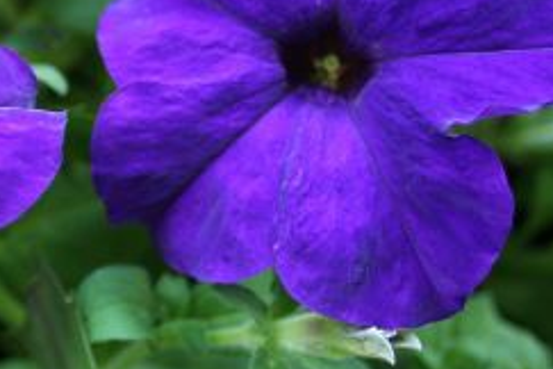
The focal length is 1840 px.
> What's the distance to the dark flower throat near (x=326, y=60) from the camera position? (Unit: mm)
Approximately 268 mm
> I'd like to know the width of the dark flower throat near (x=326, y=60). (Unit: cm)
Approximately 1.3 cm
